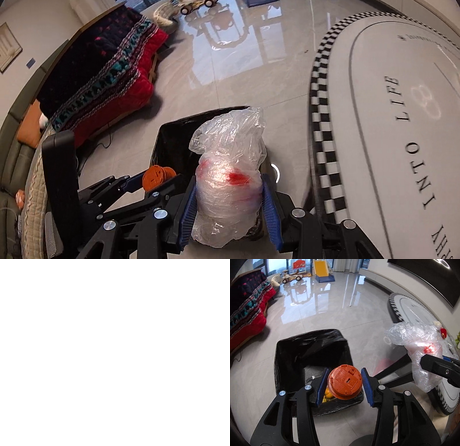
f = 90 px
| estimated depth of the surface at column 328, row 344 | 335 mm |
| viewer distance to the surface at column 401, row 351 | 694 mm |
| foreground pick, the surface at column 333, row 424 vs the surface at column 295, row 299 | the surface at column 333, row 424 |
